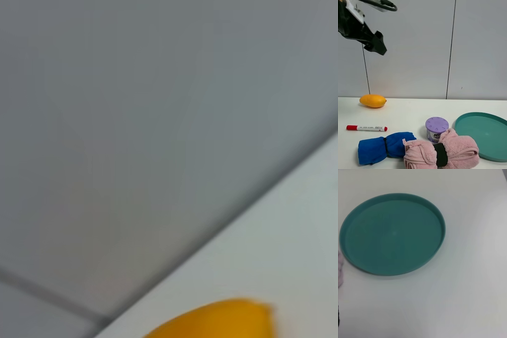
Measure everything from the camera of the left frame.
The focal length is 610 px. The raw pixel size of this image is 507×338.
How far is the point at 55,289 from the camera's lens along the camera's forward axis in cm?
44.3

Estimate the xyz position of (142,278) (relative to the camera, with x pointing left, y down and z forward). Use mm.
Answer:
(21, 86, 481)

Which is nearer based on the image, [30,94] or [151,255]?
[30,94]

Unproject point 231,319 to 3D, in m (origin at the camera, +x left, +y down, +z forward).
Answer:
(-0.035, 0.085, 0.342)

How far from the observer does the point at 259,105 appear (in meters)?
0.451

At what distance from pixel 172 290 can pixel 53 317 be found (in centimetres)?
10.0

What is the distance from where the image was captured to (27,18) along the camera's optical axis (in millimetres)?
334

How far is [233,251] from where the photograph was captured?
410mm

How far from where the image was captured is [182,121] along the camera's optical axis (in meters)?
0.425

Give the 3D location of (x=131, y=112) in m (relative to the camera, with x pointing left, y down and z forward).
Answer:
(0.024, -0.036, 0.401)

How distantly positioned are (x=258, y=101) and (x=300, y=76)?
0.129 feet

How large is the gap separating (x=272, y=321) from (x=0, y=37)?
22.2 cm

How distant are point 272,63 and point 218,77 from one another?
0.149 ft

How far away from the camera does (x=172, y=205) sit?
45.4cm

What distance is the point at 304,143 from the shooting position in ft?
1.609

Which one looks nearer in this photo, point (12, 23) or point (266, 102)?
point (12, 23)

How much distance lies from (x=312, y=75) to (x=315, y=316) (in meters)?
0.187

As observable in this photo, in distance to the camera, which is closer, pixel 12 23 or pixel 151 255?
pixel 12 23

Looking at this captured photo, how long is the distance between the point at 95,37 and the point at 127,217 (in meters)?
0.136

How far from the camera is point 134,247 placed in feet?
1.497

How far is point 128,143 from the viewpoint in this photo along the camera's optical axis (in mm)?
412
